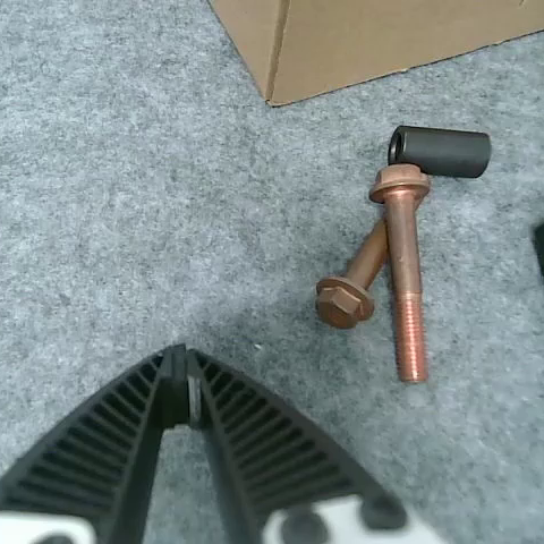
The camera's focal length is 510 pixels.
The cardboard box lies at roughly 19.8 cm from the camera.
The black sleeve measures 1.8 cm across.
